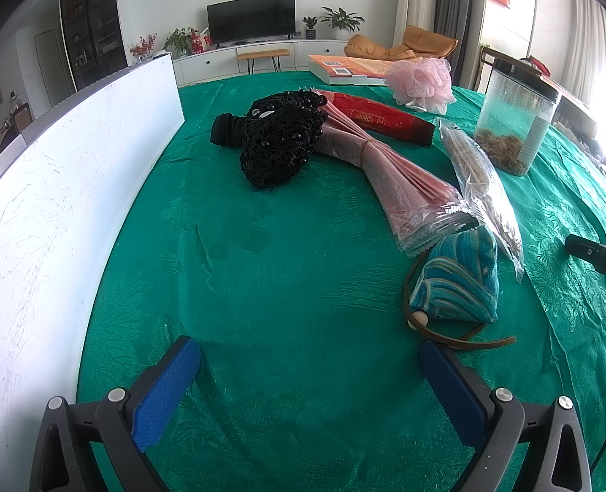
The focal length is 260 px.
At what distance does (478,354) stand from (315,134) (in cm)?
16.5

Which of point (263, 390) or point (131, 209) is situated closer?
point (263, 390)

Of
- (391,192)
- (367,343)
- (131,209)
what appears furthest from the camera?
(131,209)

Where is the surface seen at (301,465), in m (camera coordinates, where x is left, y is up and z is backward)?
(0.001, -0.084, -0.074)

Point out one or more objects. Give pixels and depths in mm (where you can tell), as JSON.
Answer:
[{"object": "pink packet", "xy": [389, 176], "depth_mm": 152}, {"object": "brown cord", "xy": [466, 339]}, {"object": "blue pouch", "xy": [461, 281], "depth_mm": 97}, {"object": "red packet", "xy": [383, 117], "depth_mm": 217}, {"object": "green tabletop", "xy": [262, 269], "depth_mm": 135}, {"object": "book", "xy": [347, 67], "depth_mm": 370}]

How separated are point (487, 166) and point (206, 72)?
2773 millimetres

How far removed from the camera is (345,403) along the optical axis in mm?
91

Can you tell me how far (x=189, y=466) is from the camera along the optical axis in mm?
71

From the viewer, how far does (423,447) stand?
0.074 meters

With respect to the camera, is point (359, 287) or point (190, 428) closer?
point (190, 428)

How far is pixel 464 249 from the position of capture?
0.097 m

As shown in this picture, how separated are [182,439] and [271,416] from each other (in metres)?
0.042

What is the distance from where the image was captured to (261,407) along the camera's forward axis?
0.090m

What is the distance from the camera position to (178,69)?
196.3 cm

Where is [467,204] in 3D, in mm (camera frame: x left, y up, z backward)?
(-93, 25, -126)

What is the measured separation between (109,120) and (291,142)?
5.40 inches

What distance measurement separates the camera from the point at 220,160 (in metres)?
0.207

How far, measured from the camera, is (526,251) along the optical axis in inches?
5.57
